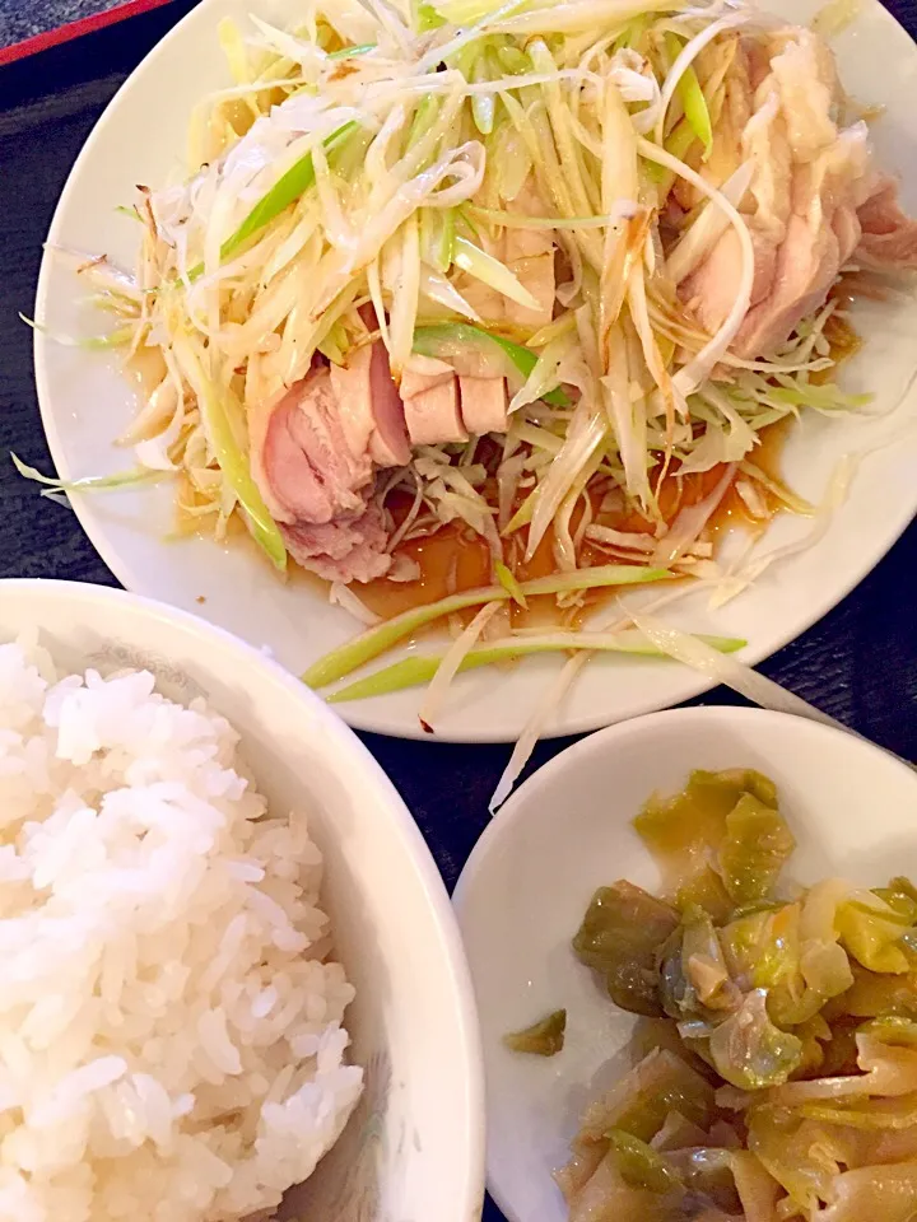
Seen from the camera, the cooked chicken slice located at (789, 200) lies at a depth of 13 inches.
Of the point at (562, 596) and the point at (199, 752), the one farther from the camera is the point at (562, 596).
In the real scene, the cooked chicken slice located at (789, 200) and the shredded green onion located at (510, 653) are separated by 5 inches, point to point.
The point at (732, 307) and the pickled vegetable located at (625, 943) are 5 inches apart.
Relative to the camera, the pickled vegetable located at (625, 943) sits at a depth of 13 inches.
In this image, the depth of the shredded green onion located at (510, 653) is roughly 14 inches.
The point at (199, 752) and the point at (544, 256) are 5 inches apart.
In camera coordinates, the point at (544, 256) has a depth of 13 inches.
